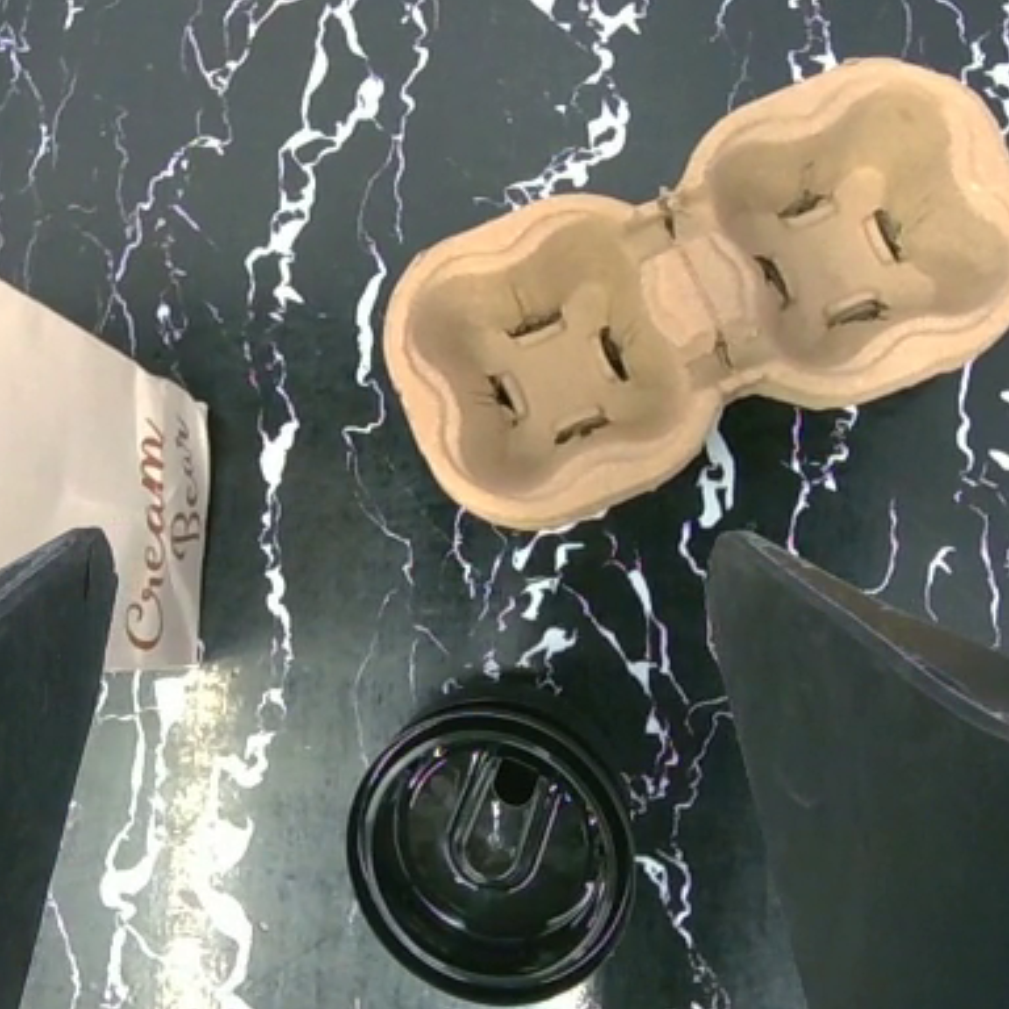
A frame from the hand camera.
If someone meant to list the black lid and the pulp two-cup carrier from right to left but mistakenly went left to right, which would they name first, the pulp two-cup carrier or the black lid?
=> The black lid
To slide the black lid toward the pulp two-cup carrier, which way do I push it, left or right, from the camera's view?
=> Right
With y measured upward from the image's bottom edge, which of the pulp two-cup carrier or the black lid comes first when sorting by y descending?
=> The pulp two-cup carrier
